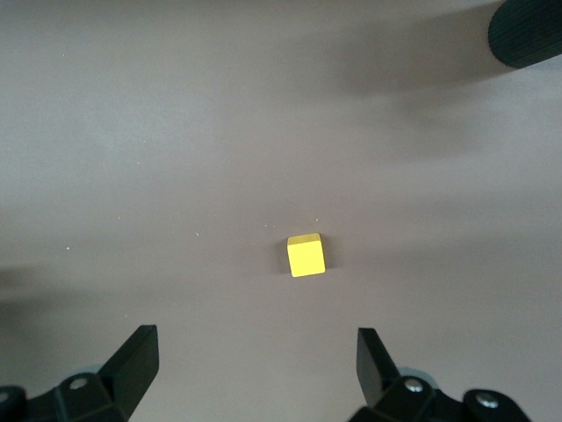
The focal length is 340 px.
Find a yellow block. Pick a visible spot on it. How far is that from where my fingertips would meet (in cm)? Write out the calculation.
Where the fingertips would meet: at (260, 336), depth ≈ 16.4 cm
Yellow block: at (306, 255), depth ≈ 48.7 cm
Ahead = object depth − fingertip depth = 48.7 − 16.4 = 32.3 cm
Right of the fingertips ≈ 4.3 cm
Down from the fingertips ≈ 0.2 cm
Total distance = √(ahead² + right² + down²) = √(32.3² + 4.3² + 0.2²) = 32.6 cm
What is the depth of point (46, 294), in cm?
57.3
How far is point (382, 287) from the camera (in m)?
0.542
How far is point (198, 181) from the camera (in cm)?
52.6
